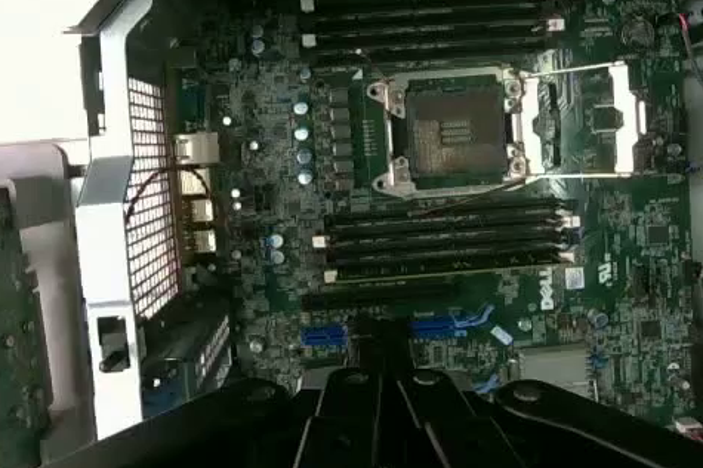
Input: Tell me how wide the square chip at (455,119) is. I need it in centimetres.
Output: 5.8 centimetres
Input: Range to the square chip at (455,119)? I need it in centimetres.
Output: 34.8 centimetres
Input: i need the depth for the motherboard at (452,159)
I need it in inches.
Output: 13.7 inches
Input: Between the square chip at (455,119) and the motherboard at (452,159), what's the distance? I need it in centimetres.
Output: 2.4 centimetres
